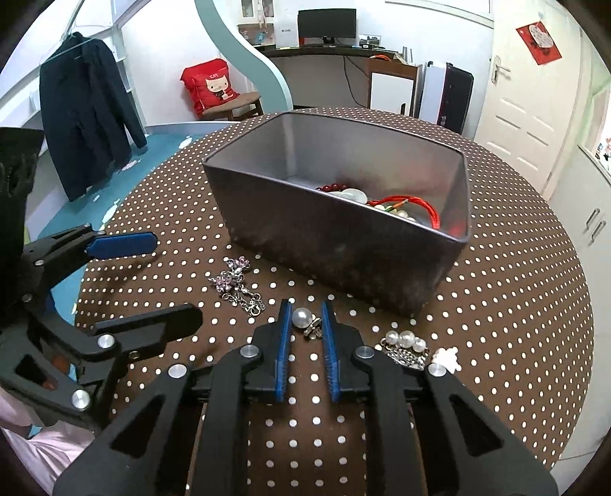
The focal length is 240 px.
Input: Check if pixel (477, 118) is closer to camera than pixel (271, 320). Return JSON.
Output: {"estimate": false}
Input: Verify: pixel (384, 383) has smaller depth from the camera than pixel (379, 316). Return JSON.
Output: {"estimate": true}
Input: Is it more than 20 cm from the camera to pixel (431, 282)? Return JSON.
Output: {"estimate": false}
